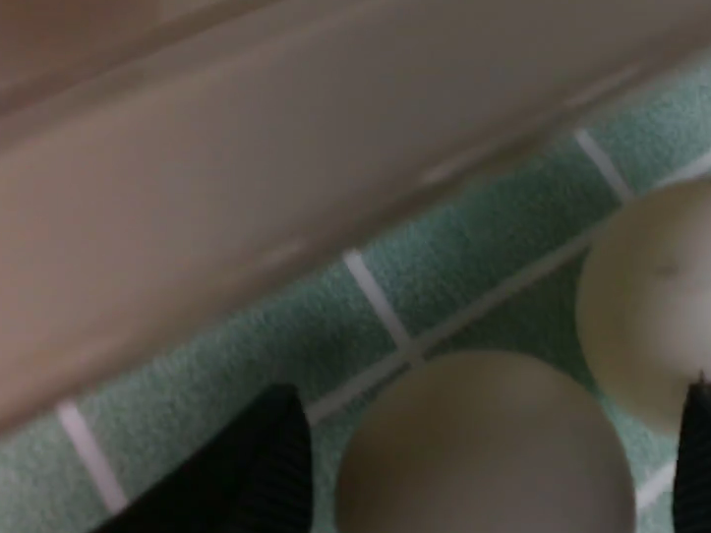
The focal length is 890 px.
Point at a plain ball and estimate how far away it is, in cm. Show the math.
Position in the image: (485, 473)
Edges: (342, 461), (626, 461)
Size in pixels = 626 − 342 = 284 px
True size ≈ 3.5 cm
Depth = focal length × true size ÷ size in pixels = 890 × 3.5 ÷ 284 = 11.0 cm
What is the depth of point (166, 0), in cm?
15.3
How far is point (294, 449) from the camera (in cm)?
10.8
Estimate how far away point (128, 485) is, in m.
0.130
